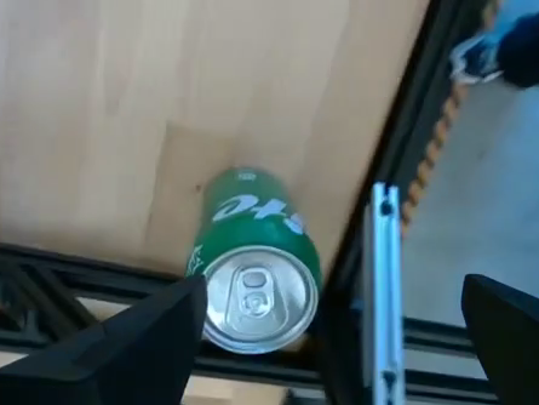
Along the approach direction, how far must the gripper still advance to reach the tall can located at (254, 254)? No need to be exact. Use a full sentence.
The fingertips would draw level with the tall can located at (254, 254) after a forward move of 0.07m.
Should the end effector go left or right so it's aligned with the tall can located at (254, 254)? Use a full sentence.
Horizontally, the tall can located at (254, 254) is offset from the gripper to the left.
